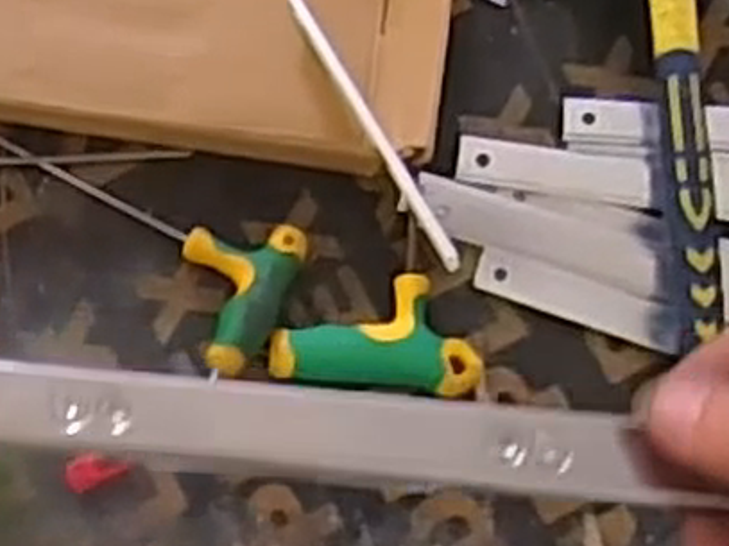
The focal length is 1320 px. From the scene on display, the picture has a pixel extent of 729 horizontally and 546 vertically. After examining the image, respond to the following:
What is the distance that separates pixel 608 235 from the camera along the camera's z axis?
0.593 meters

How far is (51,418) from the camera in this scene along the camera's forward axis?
0.300 m

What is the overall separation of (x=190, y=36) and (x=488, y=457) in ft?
1.009

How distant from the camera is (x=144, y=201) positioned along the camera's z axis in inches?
21.82

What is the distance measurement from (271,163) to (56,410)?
280mm

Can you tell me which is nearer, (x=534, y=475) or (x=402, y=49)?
(x=534, y=475)

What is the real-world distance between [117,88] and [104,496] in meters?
0.173

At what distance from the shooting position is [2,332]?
0.533 metres

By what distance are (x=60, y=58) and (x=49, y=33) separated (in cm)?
1.3

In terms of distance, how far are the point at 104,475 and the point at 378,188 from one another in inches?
6.63

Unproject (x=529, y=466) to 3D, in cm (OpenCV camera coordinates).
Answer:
(3.7, 4.5, 32.2)

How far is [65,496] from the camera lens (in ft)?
1.704

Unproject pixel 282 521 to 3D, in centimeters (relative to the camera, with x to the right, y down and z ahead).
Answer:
(-3.4, 10.1, 54.2)

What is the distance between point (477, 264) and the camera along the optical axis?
1.893 feet

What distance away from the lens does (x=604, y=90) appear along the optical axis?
0.604 meters

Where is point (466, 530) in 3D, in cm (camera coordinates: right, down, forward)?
(3.9, 10.4, 55.4)

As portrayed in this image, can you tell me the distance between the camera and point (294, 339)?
0.541m

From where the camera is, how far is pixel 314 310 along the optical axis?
56.1 cm

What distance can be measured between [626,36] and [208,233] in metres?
0.211
